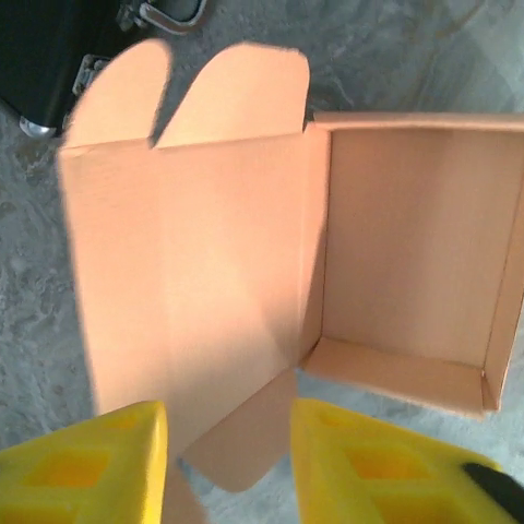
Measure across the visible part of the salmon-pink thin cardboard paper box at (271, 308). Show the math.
Real size ≈ 19.1 cm
Edge pixels: (227, 487), (320, 115)
Size in pixels = √((320 - 227)² + (487 - 115)²) = 383 px
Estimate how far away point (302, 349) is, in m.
0.272
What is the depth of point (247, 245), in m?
0.205
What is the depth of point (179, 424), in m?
0.194
